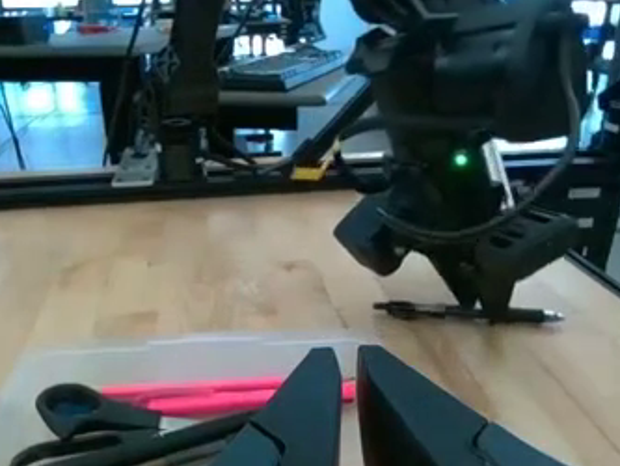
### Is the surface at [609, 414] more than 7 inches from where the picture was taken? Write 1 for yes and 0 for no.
1

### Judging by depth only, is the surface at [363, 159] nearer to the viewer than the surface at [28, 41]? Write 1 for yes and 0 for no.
1

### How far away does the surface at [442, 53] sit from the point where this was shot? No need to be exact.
14 inches.

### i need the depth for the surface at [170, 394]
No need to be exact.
14 inches.

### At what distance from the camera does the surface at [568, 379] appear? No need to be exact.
15 inches.

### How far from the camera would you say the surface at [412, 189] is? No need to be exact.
16 inches.

